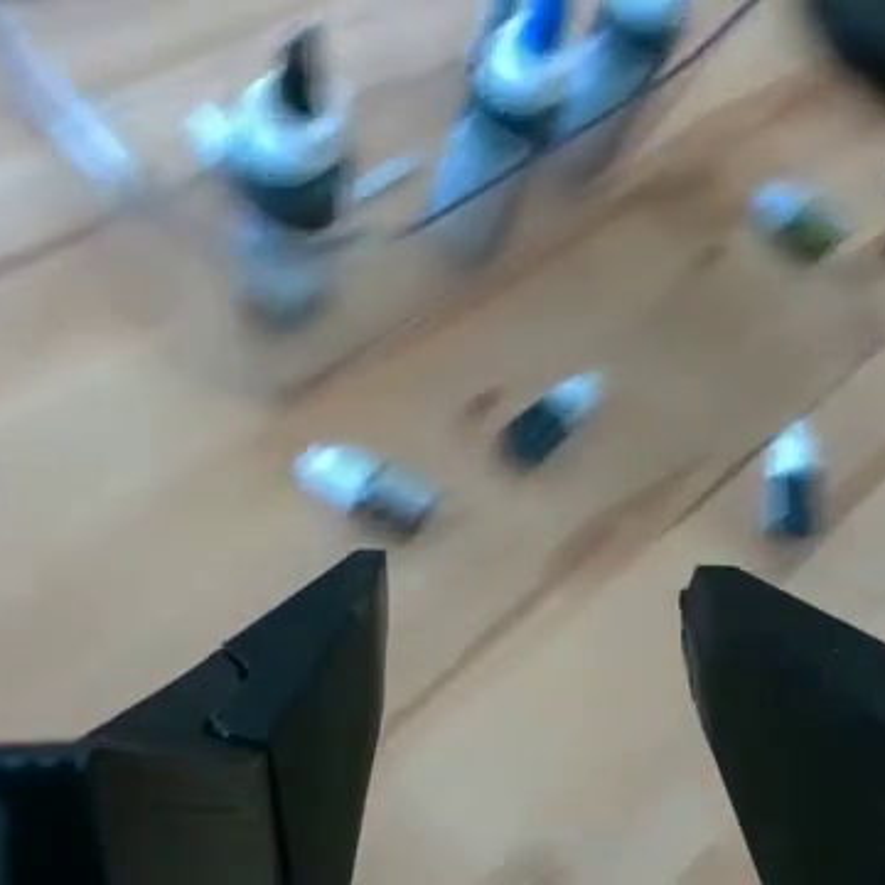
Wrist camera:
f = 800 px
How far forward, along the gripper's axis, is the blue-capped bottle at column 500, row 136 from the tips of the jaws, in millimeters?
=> 192mm
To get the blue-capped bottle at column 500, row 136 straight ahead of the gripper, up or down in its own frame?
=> Up
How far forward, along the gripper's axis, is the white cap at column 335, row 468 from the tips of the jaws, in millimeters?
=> 159mm
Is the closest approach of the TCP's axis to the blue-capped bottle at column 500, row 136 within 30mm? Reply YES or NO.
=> NO
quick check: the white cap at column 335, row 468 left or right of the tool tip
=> Left
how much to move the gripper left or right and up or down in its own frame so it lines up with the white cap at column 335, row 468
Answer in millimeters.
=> Left 58mm, down 44mm
